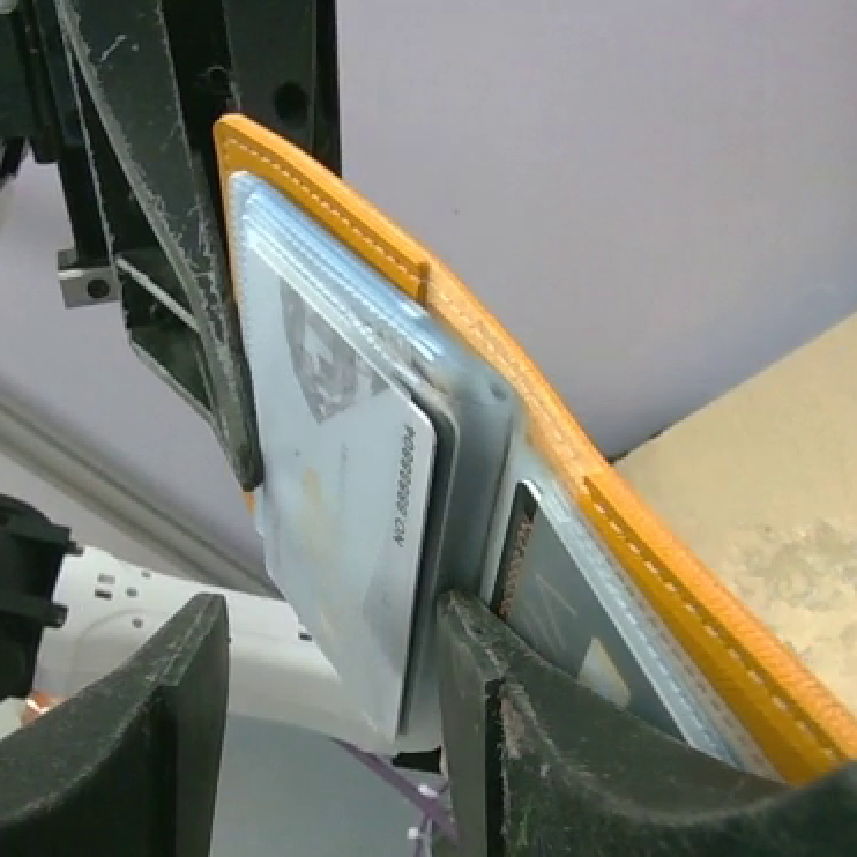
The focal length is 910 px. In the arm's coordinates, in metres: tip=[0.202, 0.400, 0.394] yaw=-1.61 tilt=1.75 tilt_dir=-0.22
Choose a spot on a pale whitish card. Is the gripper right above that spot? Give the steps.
Pale whitish card: at (356, 530)
Going straight down, the gripper lands: right of the picture
Gap right in the picture ~ 0.005 m (measured in the arm's xy plane; from this camera angle, the point appears left of the landing spot)
Gap up in the picture ~ 0.016 m
Picture right, in the arm's axes = (cos(yaw), sin(yaw)) = (cos(-1.61), sin(-1.61)) = (-0.039, -0.999)
Picture up, in the arm's axes = (-sin(yaw), cos(yaw)) = (0.999, -0.039)
Move = gap right * picture right + gap up * picture up = 0.005 * (-0.039, -0.999) + 0.016 * (0.999, -0.039) = (0.016, -0.006) m
New position = tip + move = (0.202, 0.400) + (0.016, -0.006) = (0.218, 0.394) m
Distance to move = sqrt(0.016**2 + (-0.006)**2) = 0.017 m
Lined up (within 0.02 m)? 0.017 < 0.02, so yes
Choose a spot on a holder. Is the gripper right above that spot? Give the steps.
Holder: at (634, 550)
Going straight down, the gripper lands: right of the picture
Gap right in the picture ~ 0.050 m (measured in the arm's xy plane; from this camera angle, the point appears left of the landing spot)
Gap up in the picture ~ -0.029 m
Picture right, in the arm's axes = (cos(yaw), sin(yaw)) = (cos(-1.61), sin(-1.61)) = (-0.039, -0.999)
Picture up, in the arm's axes = (-sin(yaw), cos(yaw)) = (0.999, -0.039)
Move = gap right * picture right + gap up * picture up = 0.050 * (-0.039, -0.999) + (-0.029) * (0.999, -0.039) = (-0.031, -0.049) m
New position = tip + move = (0.202, 0.400) + (-0.031, -0.049) = (0.171, 0.351) m
Distance to move = sqrt((-0.031)**2 + (-0.049)**2) = 0.058 m
Lined up (within 0.02 m)? 0.058 >= 0.02, so no
